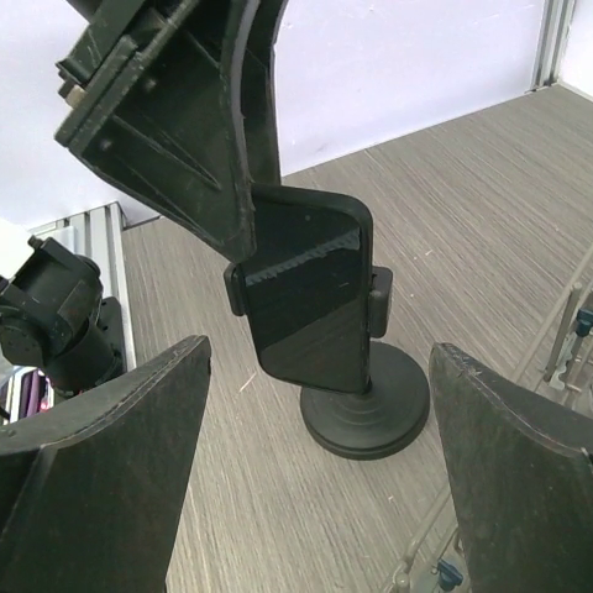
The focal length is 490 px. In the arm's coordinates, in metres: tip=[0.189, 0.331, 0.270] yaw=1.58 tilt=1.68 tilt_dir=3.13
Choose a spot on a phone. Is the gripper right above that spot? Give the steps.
Phone: at (304, 283)
Spot straight below the gripper: (374, 591)
Offset right in the image ≈ -0.017 m
Offset up in the image ≈ 0.093 m
Image right, in the arm's axes = (cos(yaw), sin(yaw)) = (cos(1.58), sin(1.58)) = (-0.009, 1.000)
Image up, in the arm's axes = (-sin(yaw), cos(yaw)) = (-1.000, -0.009)
Move = offset right × image right + offset up × image up = -0.017 × (-0.009, 1.000) + 0.093 × (-1.000, -0.009) = (-0.093, -0.018) m
Target = tip + move = (0.189, 0.331) + (-0.093, -0.018) = (0.096, 0.313) m
Distance to move = √((-0.093)² + (-0.018)²) = 0.095 m
Lined up (within 0.02 m)? 0.095 ≥ 0.02, so no
